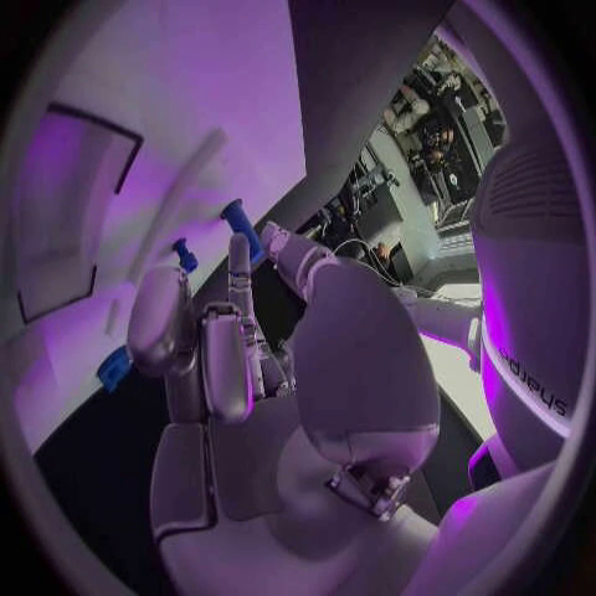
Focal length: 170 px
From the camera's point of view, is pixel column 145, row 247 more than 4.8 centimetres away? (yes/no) yes
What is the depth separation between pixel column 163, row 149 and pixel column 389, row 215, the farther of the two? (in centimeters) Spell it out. one hundred thirty centimetres
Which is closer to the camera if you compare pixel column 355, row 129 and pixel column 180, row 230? pixel column 180, row 230
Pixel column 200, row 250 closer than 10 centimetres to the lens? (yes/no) no
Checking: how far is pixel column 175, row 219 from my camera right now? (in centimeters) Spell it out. eight centimetres
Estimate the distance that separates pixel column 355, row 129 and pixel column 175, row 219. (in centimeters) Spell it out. twenty-three centimetres
